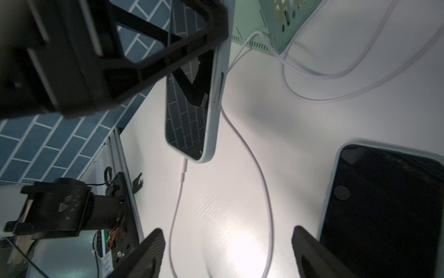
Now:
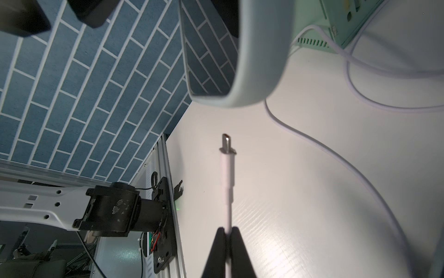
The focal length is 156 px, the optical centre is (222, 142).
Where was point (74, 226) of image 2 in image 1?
[6, 229]
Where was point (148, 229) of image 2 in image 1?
[104, 226]
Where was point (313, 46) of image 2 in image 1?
[259, 49]
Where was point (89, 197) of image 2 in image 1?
[25, 196]
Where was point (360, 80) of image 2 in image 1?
[291, 79]
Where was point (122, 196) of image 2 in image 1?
[70, 192]
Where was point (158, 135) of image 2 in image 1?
[110, 128]
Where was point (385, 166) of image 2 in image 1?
[304, 142]
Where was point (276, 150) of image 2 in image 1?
[231, 136]
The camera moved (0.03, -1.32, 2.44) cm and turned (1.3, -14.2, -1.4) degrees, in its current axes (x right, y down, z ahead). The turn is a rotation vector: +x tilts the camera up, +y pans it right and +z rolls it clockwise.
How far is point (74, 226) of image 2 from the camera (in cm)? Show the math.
Match in image 1: (6, 229)
Lens distortion: small, but non-square pixels can throw off triangulation
Depth by eye ≈ 23.5 cm
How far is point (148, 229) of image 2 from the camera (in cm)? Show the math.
Match in image 1: (104, 226)
Lens distortion: small, but non-square pixels can throw off triangulation
Depth by eye ≈ 33.3 cm
